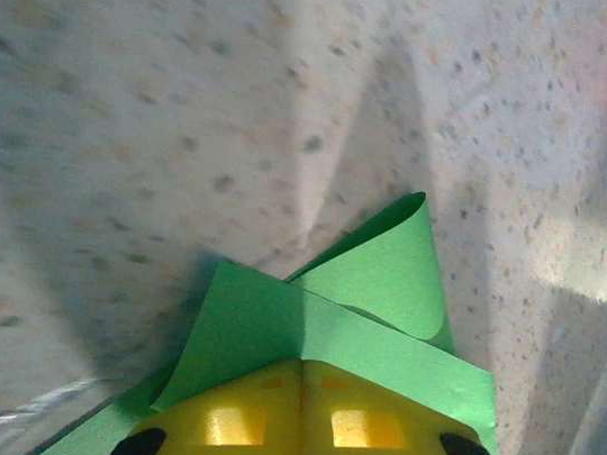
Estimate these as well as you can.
Looking at this photo, what's the depth of the surface at (317, 88)?
Answer: ~7.7 cm
The surface at (604, 171) is how far from the camera?
Answer: ~16.0 cm
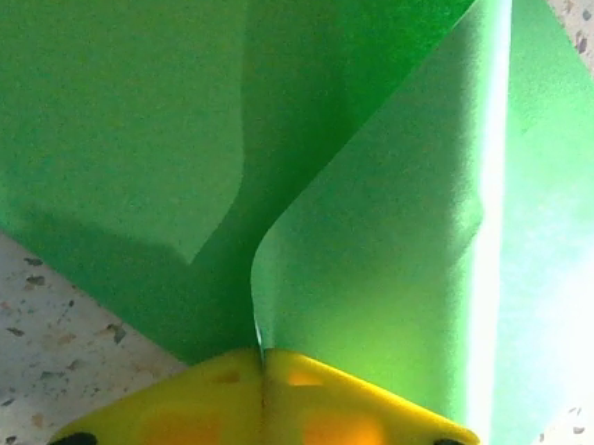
Looking at this photo, what's the depth of the surface at (125, 175)?
Answer: ~8.2 cm
The surface at (467, 203) is how far from the camera?
Answer: ~10.2 cm
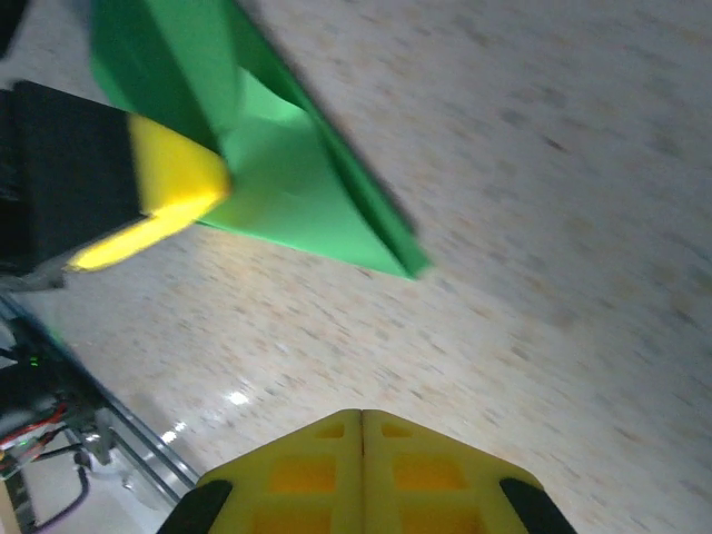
Looking at this photo, what's the depth of the surface at (669, 476)?
Answer: ~10.3 cm
The surface at (665, 431) is how far from the camera?
Answer: ~10.1 cm
